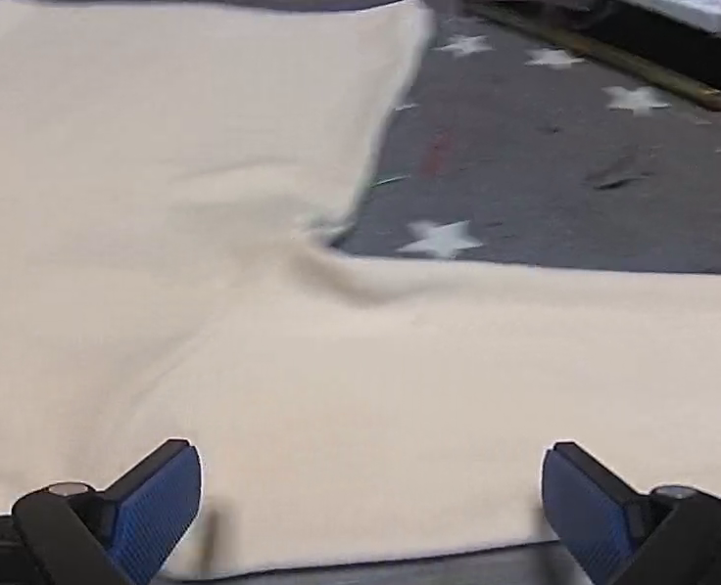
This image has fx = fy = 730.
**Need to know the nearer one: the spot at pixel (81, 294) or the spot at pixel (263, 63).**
spot at pixel (81, 294)

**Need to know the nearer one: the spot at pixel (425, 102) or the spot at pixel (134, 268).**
spot at pixel (134, 268)

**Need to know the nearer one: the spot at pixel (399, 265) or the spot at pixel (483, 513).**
spot at pixel (483, 513)

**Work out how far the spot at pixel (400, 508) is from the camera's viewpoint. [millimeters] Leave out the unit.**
182

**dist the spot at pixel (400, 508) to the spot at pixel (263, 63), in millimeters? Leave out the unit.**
237

